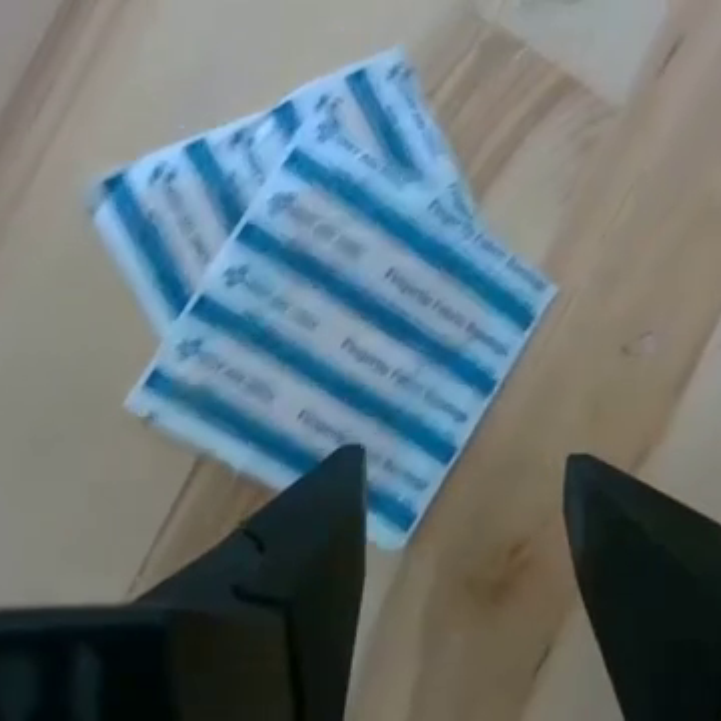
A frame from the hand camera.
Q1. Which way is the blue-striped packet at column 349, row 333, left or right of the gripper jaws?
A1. Left!

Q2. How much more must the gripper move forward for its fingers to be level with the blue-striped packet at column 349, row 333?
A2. Roughly 2.4 centimetres.

